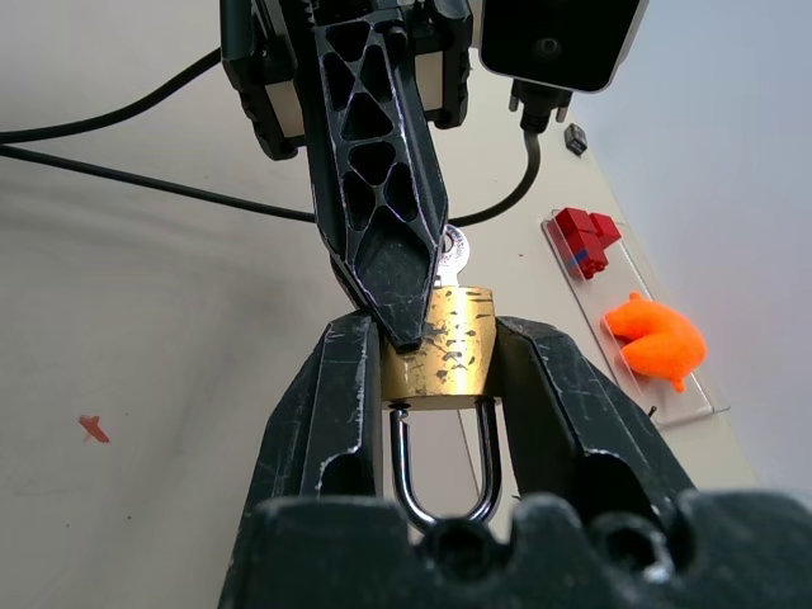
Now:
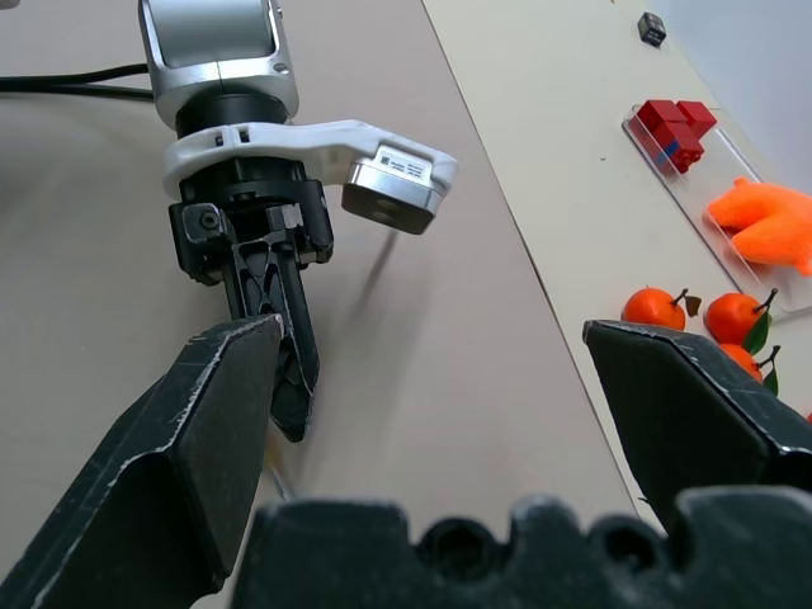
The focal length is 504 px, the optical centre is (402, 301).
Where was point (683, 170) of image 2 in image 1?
[588, 277]
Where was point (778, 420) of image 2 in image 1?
on the gripper
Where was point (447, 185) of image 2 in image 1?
moved
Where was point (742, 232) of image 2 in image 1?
[632, 344]
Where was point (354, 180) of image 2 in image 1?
moved
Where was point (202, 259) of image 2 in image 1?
moved
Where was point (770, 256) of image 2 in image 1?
[652, 370]
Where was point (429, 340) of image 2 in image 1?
hidden
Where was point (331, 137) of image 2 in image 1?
moved
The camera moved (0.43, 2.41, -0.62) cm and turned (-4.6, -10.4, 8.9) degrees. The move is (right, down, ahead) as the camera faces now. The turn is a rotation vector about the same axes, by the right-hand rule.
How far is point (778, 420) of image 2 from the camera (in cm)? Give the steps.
In image 1: it moves with the camera, so can't triangulate
Depth by eye ≈ 6.1 cm
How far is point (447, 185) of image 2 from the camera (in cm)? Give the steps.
In image 1: it moved, so can't triangulate
Depth by eye ≈ 21.0 cm
